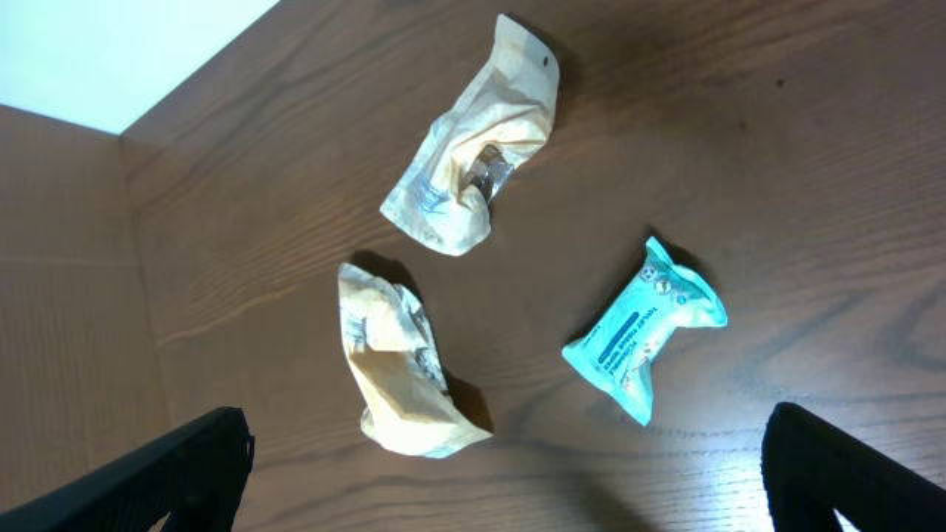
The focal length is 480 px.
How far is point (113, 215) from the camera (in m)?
0.700
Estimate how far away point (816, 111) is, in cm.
34.7
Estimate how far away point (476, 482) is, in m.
0.456
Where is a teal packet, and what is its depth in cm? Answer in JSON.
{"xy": [645, 331], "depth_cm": 35.0}
